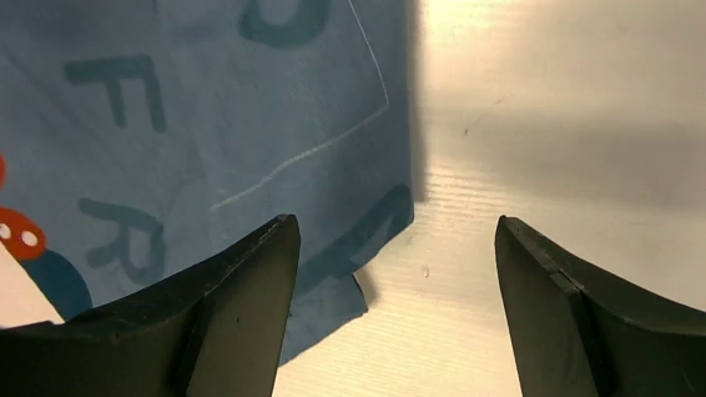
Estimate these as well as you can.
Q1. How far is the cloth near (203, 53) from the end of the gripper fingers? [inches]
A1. 5.0

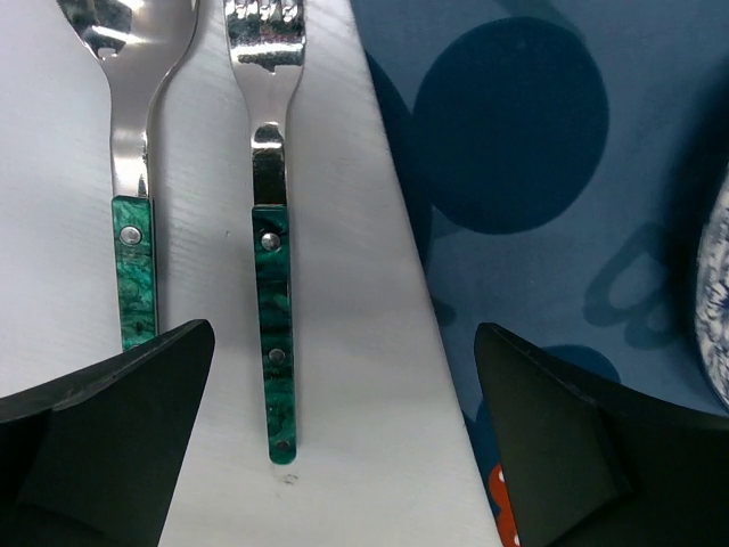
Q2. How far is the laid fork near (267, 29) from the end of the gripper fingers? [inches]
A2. 3.8

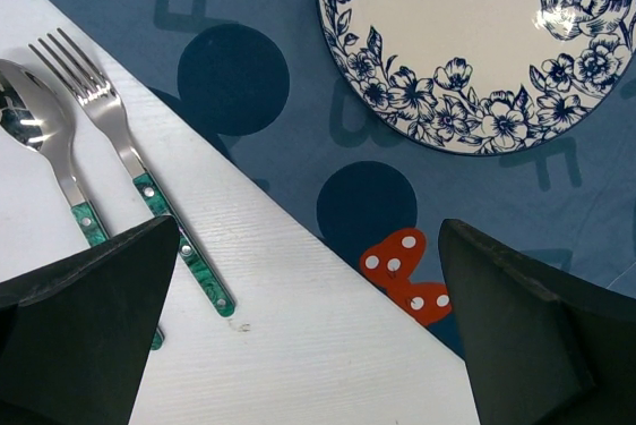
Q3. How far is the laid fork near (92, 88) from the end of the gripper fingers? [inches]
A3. 8.2

